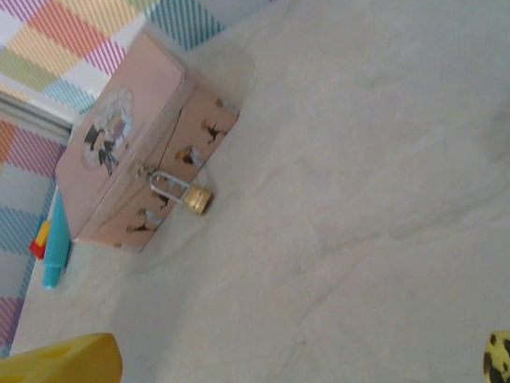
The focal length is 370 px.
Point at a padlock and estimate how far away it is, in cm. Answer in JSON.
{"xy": [194, 199], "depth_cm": 42.8}
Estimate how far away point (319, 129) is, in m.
0.371
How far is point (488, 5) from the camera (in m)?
0.302
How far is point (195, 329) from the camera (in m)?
0.394
